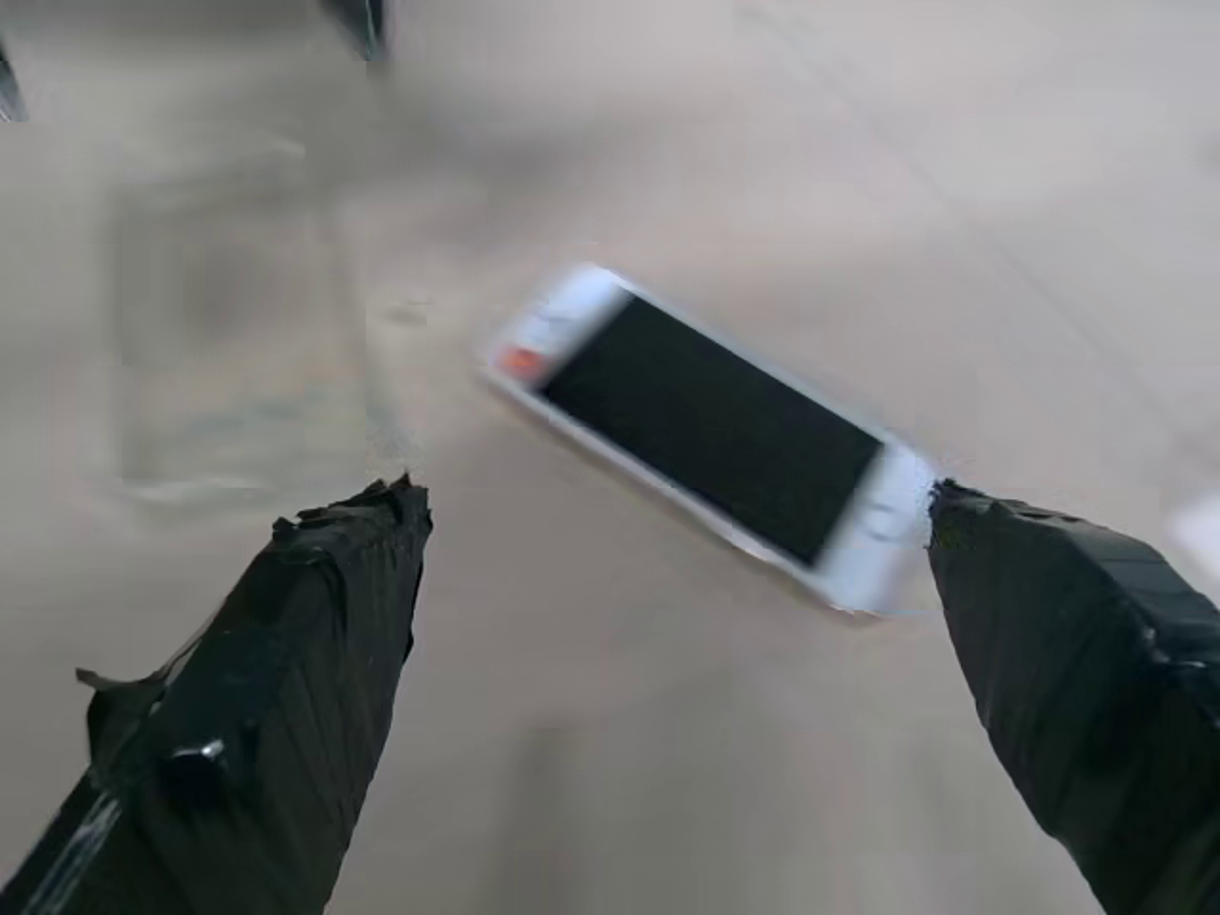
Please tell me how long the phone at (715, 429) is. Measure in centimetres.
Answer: 11.9 centimetres.
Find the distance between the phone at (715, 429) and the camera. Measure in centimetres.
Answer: 19.6 centimetres.
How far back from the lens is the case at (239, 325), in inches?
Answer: 7.9 inches.
